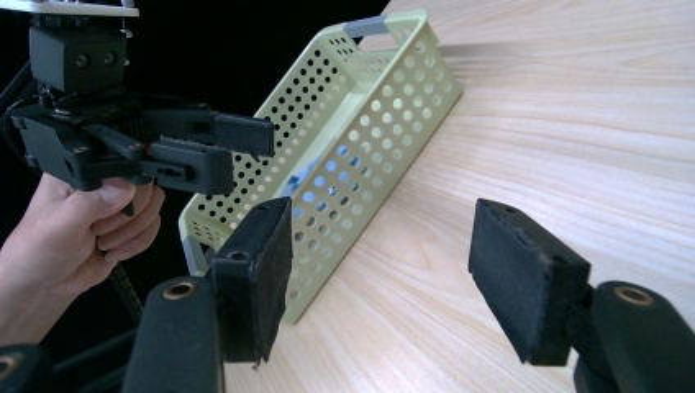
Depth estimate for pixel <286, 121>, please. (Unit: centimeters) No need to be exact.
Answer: Around 46 cm
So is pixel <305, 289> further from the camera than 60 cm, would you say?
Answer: Nope
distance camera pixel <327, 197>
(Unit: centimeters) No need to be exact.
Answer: Around 29 cm
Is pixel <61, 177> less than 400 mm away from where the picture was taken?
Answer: Yep
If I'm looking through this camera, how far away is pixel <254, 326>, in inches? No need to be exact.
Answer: Around 3 in
